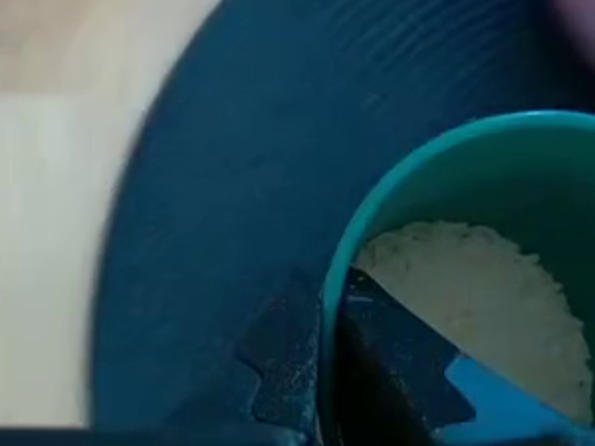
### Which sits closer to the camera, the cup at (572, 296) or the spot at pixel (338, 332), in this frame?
The spot at pixel (338, 332)

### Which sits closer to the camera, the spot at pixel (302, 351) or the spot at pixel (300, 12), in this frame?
The spot at pixel (302, 351)

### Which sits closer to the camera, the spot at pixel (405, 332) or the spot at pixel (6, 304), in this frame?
The spot at pixel (405, 332)

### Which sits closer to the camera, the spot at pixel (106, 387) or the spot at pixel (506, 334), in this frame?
The spot at pixel (506, 334)

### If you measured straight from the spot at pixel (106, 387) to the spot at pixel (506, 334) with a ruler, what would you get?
About 11.8 centimeters

